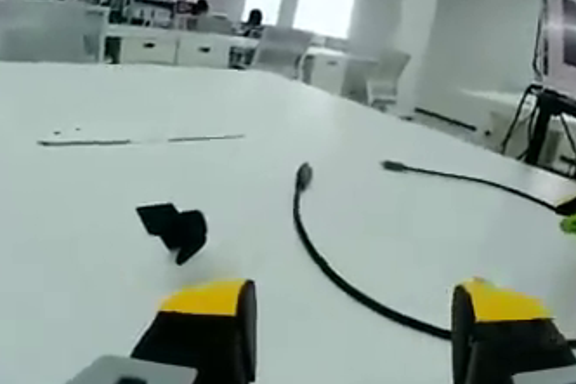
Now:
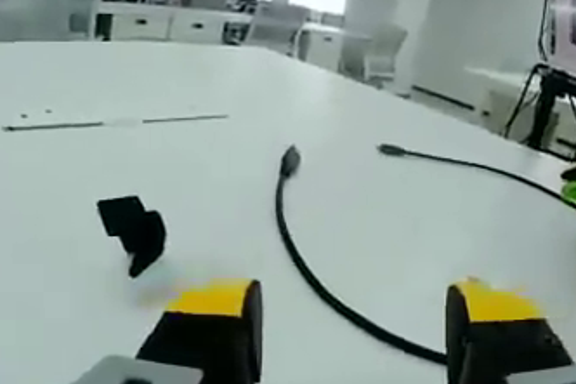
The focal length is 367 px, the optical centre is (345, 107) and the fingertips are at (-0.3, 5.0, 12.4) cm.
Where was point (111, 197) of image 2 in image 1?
[149, 204]
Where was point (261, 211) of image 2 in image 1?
[281, 217]
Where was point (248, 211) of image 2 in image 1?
[270, 217]
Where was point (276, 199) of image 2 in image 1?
[294, 208]
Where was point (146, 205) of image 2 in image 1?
[179, 210]
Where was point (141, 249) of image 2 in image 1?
[183, 244]
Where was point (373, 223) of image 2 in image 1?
[383, 229]
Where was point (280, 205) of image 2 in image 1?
[298, 214]
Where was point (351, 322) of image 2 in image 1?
[377, 313]
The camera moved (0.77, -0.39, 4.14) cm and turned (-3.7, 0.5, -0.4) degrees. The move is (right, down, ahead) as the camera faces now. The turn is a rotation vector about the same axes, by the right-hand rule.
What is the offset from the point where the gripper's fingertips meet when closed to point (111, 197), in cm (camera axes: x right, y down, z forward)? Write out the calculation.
In image 1: (149, 204)
Lens distortion: too large to triangulate
Estimated depth ≈ 23.6 cm
Right of the camera ≈ -18.1 cm
Down from the camera ≈ 6.9 cm
Offset = (right, down, depth) - fingertips = (-18.1, 6.9, 23.6) - (-0.3, 5.0, 12.4) = (-17.8, 1.9, 11.2) cm
Between the fingers? no
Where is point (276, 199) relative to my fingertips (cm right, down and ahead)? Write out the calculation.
In image 1: (294, 208)
Lens distortion: small
Without the rotation = (294, 208) rotated by (3.7, -0.5, 0.4) degrees = (291, 183)
Parallax in y = 183 - 199 = -16 px
Pixels from centre = 183 - 107 = 76 px
Depth = (focal length · move down - pixels from centre · move ahead) / parallax = (367 · (-0.39) - 76 · 4.14) / (-16) = (-143.13 - 314.64) / (-16) = -457.77 / (-16) = 28.6 cm
Right of the camera ≈ -5.5 cm
Down from the camera ≈ 7.4 cm
Offset = (right, down, depth) - fingertips = (-5.5, 7.4, 28.6) - (-0.3, 5.0, 12.4) = (-5.2, 2.4, 16.2) cm
Between the fingers? no
